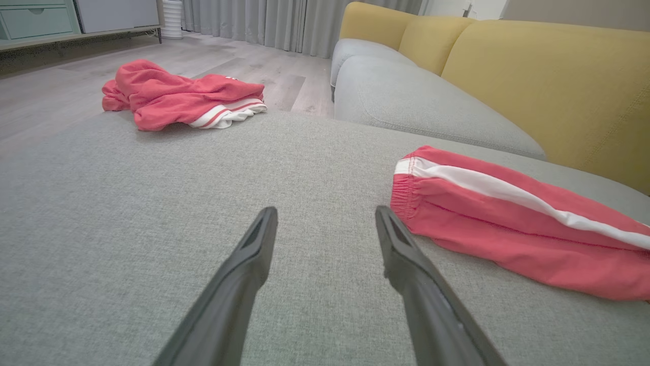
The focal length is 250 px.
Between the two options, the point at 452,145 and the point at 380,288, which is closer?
the point at 380,288

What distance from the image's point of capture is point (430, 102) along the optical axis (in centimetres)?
71.8

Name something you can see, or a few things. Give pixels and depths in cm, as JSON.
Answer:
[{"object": "wooden floor", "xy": [51, 96], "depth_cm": 111.8}, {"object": "crumpled red garment", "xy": [183, 96], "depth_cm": 30.5}]

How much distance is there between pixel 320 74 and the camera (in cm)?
242.9

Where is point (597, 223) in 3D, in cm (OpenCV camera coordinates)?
(25.5, 2.8, 22.0)

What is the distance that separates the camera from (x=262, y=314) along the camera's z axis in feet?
0.504

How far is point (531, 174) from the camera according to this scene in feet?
1.217

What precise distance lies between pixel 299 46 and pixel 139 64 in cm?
346.8

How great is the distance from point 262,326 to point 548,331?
20.5 centimetres

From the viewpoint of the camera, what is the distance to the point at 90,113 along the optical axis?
3.432 ft

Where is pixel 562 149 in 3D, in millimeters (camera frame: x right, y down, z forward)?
(674, -128, 681)

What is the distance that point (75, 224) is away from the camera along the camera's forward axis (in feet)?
0.579

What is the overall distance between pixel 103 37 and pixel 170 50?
55.8 cm

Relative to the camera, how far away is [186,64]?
1.918 metres

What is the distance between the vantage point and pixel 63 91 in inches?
46.56

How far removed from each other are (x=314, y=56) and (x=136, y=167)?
11.854ft

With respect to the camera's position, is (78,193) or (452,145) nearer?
(78,193)

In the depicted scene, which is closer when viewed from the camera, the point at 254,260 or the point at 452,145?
the point at 254,260
